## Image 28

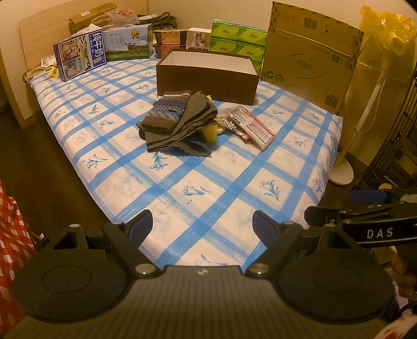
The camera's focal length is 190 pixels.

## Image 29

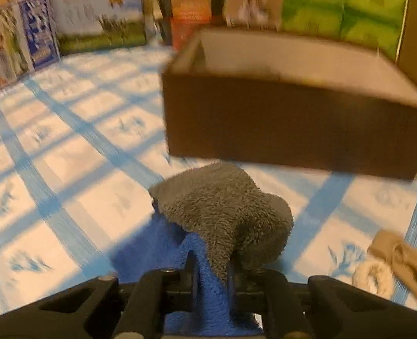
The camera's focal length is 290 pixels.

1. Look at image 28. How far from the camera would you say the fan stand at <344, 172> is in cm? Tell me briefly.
That's 106.9 cm.
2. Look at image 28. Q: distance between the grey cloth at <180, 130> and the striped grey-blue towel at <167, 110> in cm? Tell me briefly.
It comes to 7.4 cm.
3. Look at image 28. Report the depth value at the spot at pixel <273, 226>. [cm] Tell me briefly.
10.5 cm, roughly.
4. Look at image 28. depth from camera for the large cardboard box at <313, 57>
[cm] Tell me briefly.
I'd say 60.7 cm.
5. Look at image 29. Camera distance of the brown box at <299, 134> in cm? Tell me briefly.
It's roughly 31.2 cm from the lens.
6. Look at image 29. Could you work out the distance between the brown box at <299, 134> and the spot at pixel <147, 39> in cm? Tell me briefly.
The distance is about 60.0 cm.
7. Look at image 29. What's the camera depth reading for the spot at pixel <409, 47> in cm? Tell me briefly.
It's roughly 44.5 cm from the lens.
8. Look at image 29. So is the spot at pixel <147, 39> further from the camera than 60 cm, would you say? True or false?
True
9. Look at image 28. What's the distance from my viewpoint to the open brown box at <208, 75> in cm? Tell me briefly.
Around 58.1 cm.
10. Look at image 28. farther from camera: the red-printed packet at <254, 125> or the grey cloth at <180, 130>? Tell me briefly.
The more distant is the red-printed packet.
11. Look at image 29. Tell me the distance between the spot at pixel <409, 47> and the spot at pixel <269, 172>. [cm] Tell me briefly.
The distance is about 43.8 cm.
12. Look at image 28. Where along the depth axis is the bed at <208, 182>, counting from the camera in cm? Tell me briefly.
40.8 cm from the camera.
